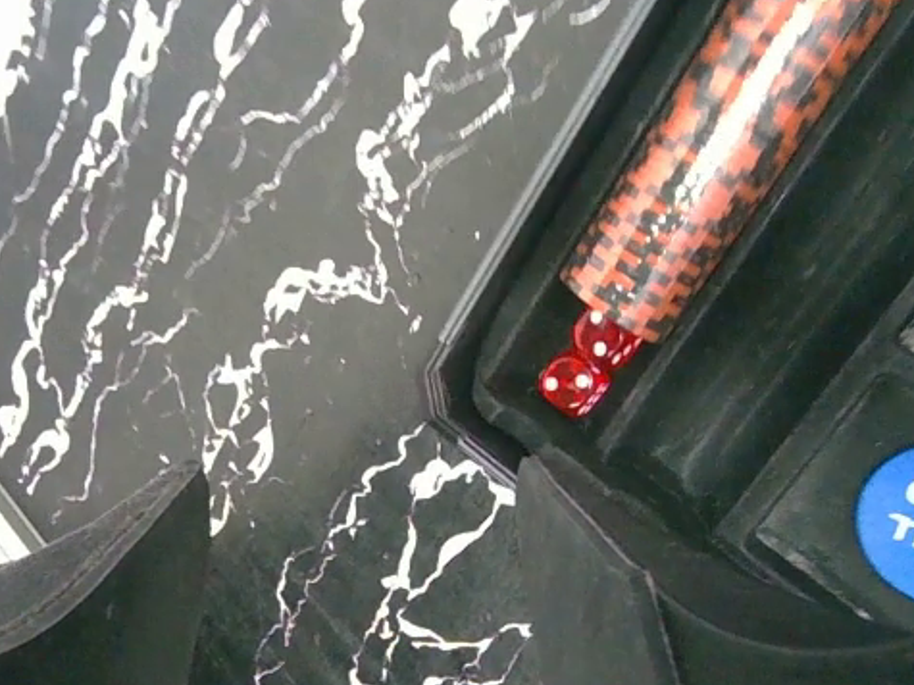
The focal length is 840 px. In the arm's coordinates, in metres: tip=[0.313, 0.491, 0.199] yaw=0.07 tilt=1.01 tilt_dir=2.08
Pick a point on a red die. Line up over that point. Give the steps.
Red die: pixel (574, 383)
Spot straight below the gripper: (602, 417)
Error right in the image ≈ -0.009 m
Error up in the image ≈ 0.012 m
Image right, in the arm's axes = (cos(yaw), sin(yaw)) = (cos(0.07), sin(0.07)) = (0.998, 0.070)
Image up, in the arm's axes = (-sin(yaw), cos(yaw)) = (-0.070, 0.998)
Move = error right · image right + error up · image up = -0.009 · (0.998, 0.070) + 0.012 · (-0.070, 0.998) = (-0.010, 0.011) m
New position = tip + move = (0.313, 0.491) + (-0.010, 0.011) = (0.303, 0.502) m
Distance to move = √((-0.010)² + 0.011²) = 0.015 m
Already lined up (within 0.02 m)? 0.015 < 0.02, so yes
